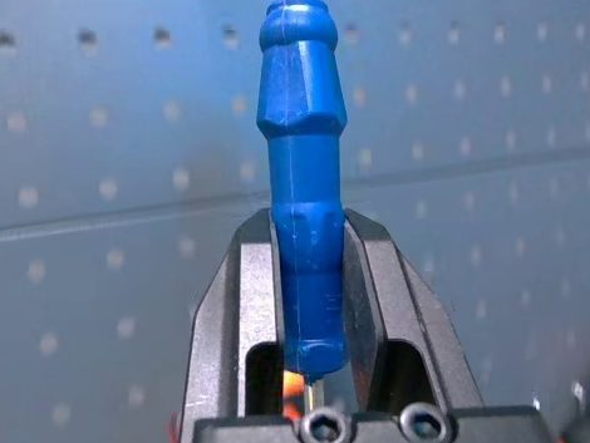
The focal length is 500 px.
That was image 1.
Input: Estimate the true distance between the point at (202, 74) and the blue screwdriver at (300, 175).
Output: 2.1in.
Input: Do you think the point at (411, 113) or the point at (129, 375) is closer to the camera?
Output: The point at (129, 375).
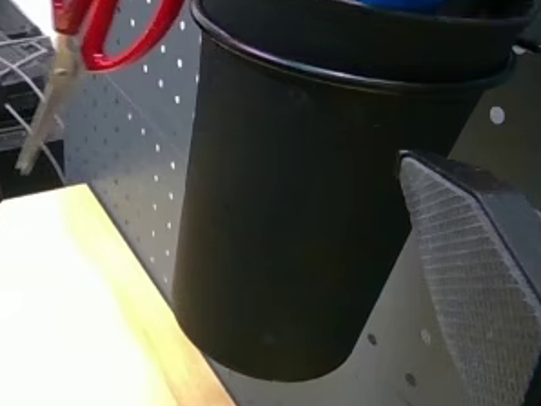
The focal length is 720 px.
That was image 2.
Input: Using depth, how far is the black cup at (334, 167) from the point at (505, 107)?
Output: 3.1in.
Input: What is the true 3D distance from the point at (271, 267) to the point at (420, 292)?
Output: 3.6in.
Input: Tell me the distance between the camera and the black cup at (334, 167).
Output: 9.8in.
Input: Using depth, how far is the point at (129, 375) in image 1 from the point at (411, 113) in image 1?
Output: 5.9in.
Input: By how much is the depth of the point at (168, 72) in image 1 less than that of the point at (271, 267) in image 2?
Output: 4.0in.
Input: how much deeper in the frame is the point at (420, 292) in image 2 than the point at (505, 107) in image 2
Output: 2.2in.
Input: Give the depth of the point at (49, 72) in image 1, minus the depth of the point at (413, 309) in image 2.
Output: -7.2in.
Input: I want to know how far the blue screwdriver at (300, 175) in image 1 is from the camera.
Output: 6.5in.
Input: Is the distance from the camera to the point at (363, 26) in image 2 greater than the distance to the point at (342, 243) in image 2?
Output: No.
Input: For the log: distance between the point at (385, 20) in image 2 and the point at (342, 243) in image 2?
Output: 3.5in.
